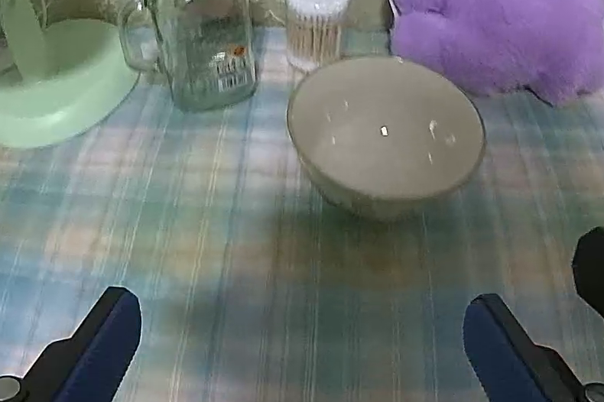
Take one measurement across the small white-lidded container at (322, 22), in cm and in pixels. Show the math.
Physical span ≈ 5.0 cm
Opposite edges: (286, 23), (344, 22)
Apparent span = sqrt((344 - 286)^2 + (23 - 22)^2) = 58 px
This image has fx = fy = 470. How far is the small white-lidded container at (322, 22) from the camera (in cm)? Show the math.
Distance = focal length * physical span / apparent span = 470 * 5.0 / 58 = 40.5 cm
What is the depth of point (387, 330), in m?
0.273
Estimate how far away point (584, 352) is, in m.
0.256
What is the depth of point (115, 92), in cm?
39.3
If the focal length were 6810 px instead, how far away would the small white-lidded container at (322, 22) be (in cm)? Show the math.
Distance = focal length * physical span / apparent span = 6810 * 5.0 / 58 = 587.1 cm
